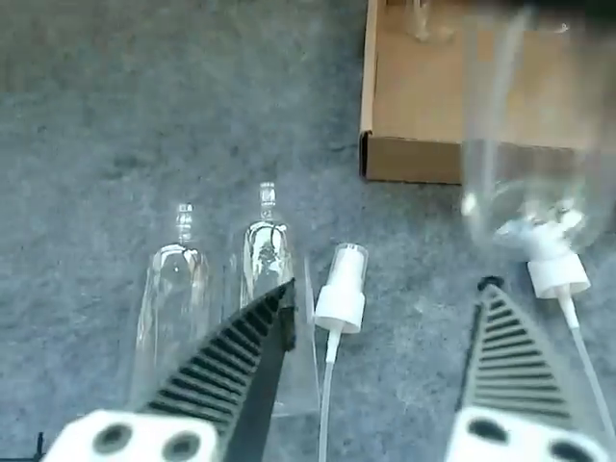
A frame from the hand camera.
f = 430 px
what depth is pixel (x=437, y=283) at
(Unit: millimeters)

~220 millimeters.

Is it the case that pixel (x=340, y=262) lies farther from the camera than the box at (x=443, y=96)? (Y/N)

N.

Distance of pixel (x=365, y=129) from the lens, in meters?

~0.212 meters.

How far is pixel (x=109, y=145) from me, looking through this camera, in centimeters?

~27.9 centimeters.

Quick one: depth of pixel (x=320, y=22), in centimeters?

~30.9 centimeters.

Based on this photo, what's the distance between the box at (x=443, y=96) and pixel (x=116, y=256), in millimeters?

~215 millimeters.

